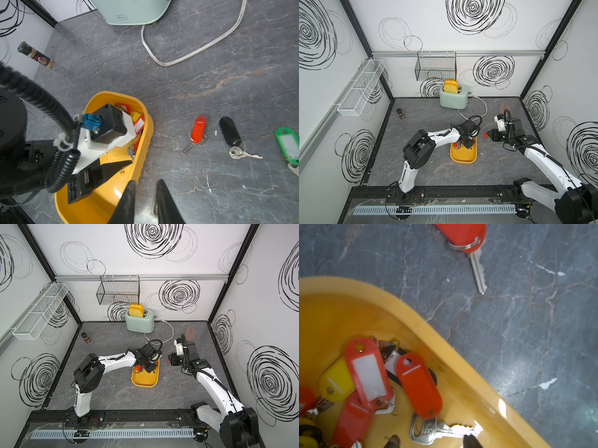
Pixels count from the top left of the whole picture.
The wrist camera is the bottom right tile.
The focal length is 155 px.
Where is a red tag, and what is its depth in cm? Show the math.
Location: (419, 386)
Edges: (404, 355), (435, 416)
Apparent size = sqrt((435 - 404)^2 + (416 - 355)^2) = 68 px
Actual size ≈ 4.8 cm
Distance = focal length * actual size / apparent size = 155 * 4.8 / 68 = 10.9 cm
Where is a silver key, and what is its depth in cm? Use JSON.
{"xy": [437, 431], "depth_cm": 11.9}
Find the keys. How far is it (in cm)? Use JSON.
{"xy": [367, 379], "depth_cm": 10.4}
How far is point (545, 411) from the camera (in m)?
0.129
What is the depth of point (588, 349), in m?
0.130
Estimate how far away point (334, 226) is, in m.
0.117
